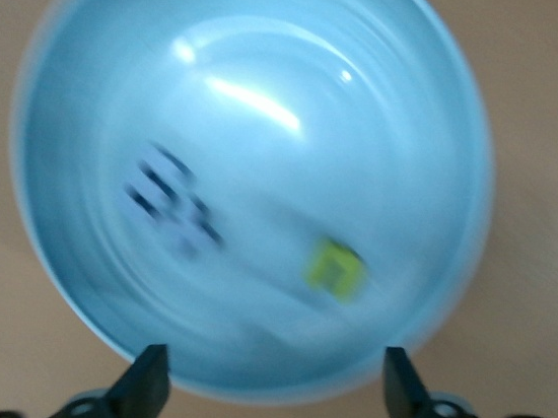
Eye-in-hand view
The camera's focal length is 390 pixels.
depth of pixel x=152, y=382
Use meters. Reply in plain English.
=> The distance from the camera to pixel x=152, y=382 is 0.138 meters.
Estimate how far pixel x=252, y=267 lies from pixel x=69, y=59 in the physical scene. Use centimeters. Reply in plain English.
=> The Euclidean distance from pixel x=69, y=59 to pixel x=252, y=267 measures 12.1 centimeters.
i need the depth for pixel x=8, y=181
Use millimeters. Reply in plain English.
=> From the viewpoint of this photo, pixel x=8, y=181 is 211 millimeters away.
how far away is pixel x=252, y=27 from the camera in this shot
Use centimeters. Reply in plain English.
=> Pixel x=252, y=27 is at a depth of 17.2 centimeters.
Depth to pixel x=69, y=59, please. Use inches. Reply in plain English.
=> Measured from the camera, pixel x=69, y=59 is 6.8 inches away.
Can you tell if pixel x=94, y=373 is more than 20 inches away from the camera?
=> Nope.
